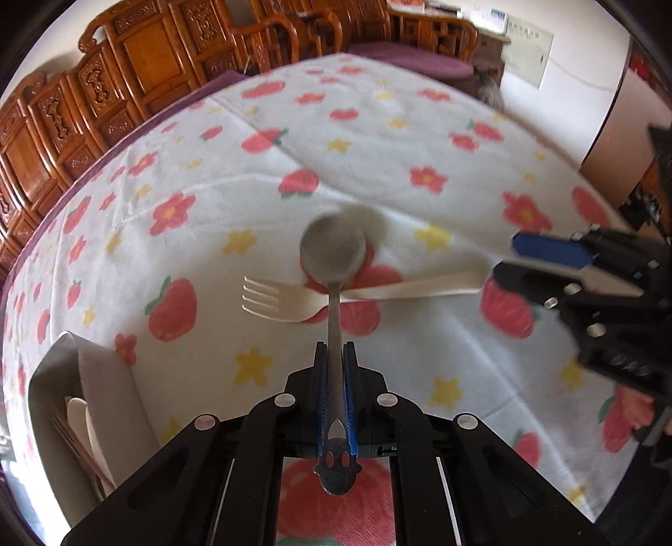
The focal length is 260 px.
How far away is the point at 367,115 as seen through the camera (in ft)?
0.837

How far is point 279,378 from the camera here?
0.138 meters

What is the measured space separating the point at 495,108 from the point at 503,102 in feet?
0.346

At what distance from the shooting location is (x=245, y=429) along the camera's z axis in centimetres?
6.4

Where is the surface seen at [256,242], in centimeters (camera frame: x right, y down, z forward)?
(-5.8, -3.1, 18.0)

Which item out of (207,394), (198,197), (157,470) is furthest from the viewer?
(198,197)

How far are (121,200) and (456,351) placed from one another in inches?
15.37

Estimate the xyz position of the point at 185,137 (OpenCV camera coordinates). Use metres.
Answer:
(-0.216, -0.213, 0.280)

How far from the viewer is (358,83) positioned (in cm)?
31.0

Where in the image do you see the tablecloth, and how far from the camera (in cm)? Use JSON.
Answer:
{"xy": [378, 139], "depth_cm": 22.9}

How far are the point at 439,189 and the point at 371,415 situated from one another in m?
0.186

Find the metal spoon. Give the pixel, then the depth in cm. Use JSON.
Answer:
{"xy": [334, 252], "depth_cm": 16.7}

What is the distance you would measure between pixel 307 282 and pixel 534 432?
18.2 centimetres

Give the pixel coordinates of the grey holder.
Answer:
[55, 378]

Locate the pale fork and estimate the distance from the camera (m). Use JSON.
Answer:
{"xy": [294, 300], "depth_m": 0.156}

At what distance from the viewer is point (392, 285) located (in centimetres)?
15.6

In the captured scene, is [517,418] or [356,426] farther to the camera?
[517,418]

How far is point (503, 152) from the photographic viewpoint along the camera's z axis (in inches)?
8.71

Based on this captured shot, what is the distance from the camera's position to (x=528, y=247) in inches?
5.31

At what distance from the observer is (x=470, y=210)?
0.183m

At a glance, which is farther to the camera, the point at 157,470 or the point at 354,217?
the point at 354,217
